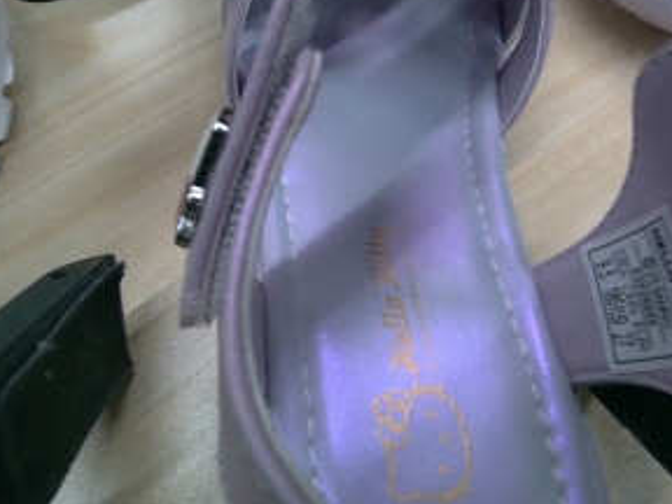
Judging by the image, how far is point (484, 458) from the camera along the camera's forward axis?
0.071 m

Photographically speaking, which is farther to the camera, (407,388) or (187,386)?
(187,386)

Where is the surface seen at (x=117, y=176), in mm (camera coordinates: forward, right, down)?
(118, -52, -18)

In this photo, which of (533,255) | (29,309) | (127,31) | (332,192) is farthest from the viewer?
(127,31)

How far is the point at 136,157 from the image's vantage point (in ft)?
0.395

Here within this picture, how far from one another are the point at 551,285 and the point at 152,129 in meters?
0.098

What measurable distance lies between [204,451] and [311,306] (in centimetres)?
3.7

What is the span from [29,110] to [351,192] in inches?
3.64

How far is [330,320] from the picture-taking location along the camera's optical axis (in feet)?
0.256

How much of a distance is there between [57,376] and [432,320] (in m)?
0.054

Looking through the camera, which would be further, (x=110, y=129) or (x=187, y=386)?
(x=110, y=129)

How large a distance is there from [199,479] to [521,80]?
0.099 metres

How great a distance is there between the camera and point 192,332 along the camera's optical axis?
102mm

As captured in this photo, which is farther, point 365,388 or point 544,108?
point 544,108

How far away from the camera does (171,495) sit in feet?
0.291

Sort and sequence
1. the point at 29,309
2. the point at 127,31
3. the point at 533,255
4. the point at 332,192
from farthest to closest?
the point at 127,31, the point at 533,255, the point at 332,192, the point at 29,309

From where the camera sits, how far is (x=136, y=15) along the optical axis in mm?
142

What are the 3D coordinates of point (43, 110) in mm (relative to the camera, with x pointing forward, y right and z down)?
(125, -76, -37)

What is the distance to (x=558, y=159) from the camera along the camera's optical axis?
0.128 meters

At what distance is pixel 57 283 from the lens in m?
0.072

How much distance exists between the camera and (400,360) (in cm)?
7.6

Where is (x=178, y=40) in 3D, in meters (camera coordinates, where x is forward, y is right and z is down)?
(0.139, -0.044, -0.060)

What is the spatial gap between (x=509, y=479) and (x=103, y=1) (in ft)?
0.519
